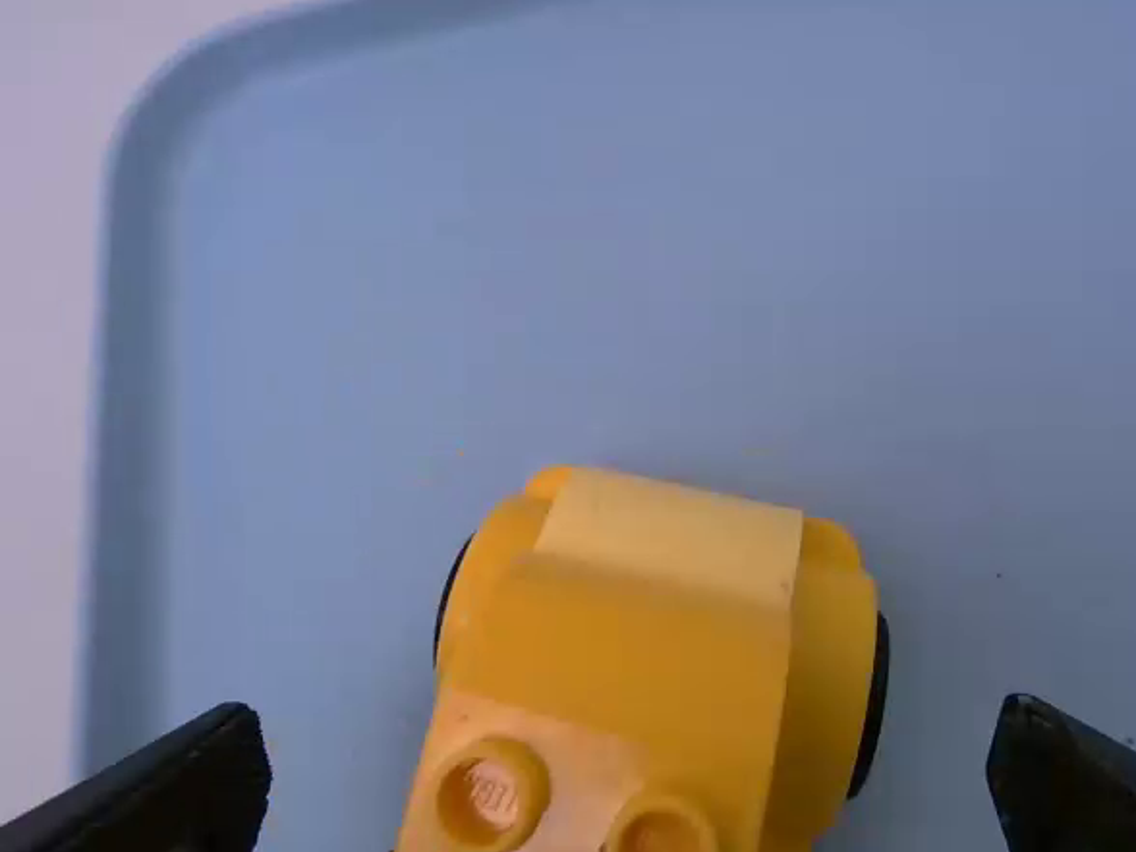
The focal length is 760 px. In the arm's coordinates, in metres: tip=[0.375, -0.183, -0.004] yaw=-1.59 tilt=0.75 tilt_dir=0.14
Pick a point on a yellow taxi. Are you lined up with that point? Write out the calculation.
Yellow taxi: at (638, 652)
Spot straight below the gripper: (626, 742)
Offset right in the image ≈ 0.004 m
Offset up in the image ≈ 0.011 m
Image right, in the arm's axes = (cos(yaw), sin(yaw)) = (cos(-1.59), sin(-1.59)) = (-0.019, -1.000)
Image up, in the arm's axes = (-sin(yaw), cos(yaw)) = (1.000, -0.019)
Move = offset right × image right + offset up × image up = 0.004 × (-0.019, -1.000) + 0.011 × (1.000, -0.019) = (0.011, -0.004) m
New position = tip + move = (0.375, -0.183) + (0.011, -0.004) = (0.386, -0.187) m
Distance to move = √(0.011² + (-0.004)²) = 0.012 m
Lined up (within 0.02 m)? 0.012 < 0.02, so yes
